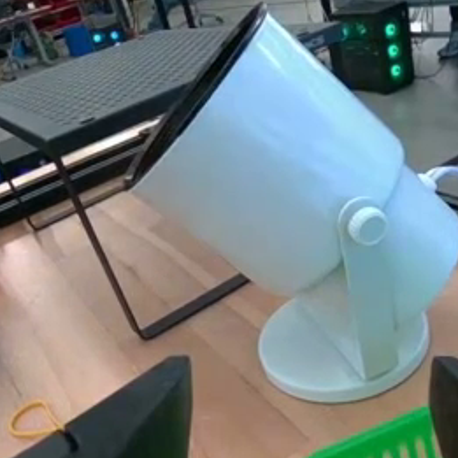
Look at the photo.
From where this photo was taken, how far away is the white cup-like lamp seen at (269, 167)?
9.3 in
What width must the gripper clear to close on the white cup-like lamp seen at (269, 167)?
3.8 in
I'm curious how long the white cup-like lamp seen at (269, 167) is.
7.7 in
